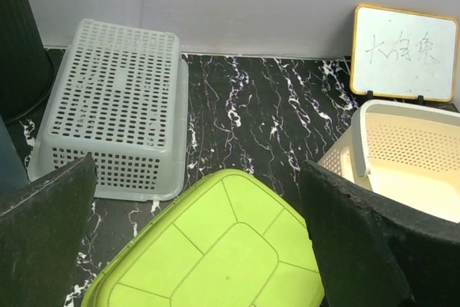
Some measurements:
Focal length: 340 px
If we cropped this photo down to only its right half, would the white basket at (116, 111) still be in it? no
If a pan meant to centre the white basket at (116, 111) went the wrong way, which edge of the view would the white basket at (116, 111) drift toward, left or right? left
